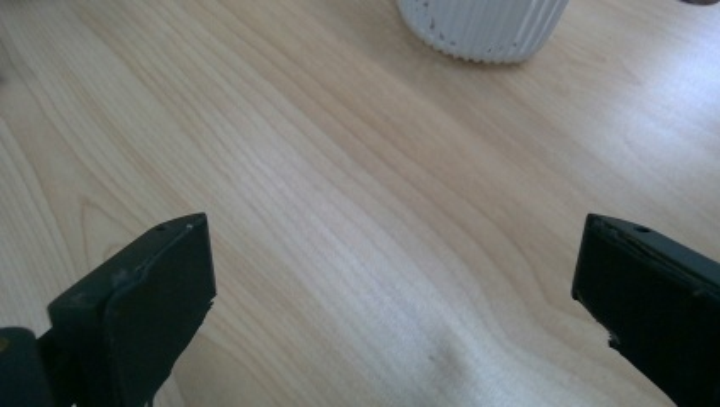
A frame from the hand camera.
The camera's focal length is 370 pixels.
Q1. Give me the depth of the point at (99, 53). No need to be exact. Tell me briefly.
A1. In this image, the depth of the point at (99, 53) is roughly 9 inches.

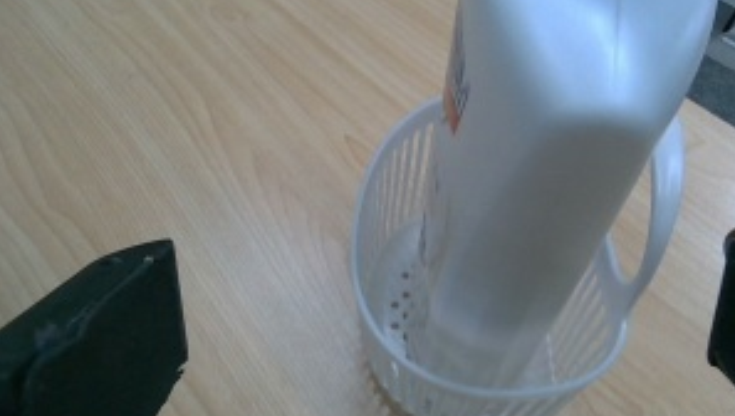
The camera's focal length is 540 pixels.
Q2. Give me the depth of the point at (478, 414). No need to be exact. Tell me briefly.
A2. In this image, the depth of the point at (478, 414) is roughly 8 inches.

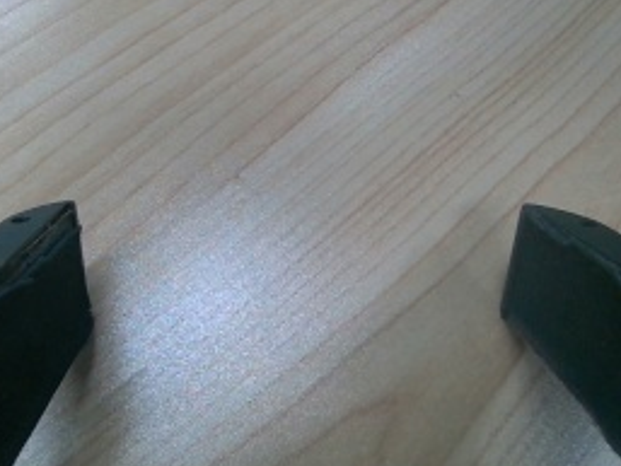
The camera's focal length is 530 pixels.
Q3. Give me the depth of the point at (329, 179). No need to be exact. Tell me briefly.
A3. In this image, the depth of the point at (329, 179) is roughly 5 inches.

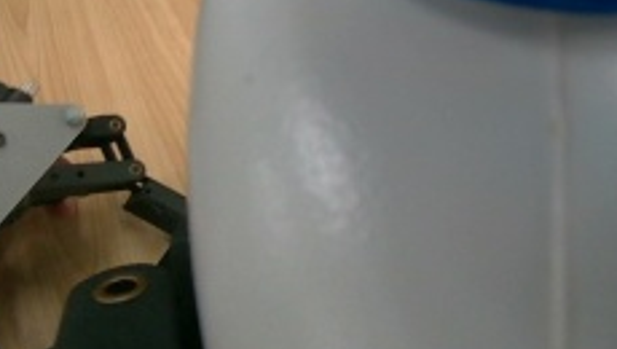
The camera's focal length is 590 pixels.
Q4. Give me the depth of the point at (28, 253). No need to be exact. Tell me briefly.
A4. In this image, the depth of the point at (28, 253) is roughly 12 inches.

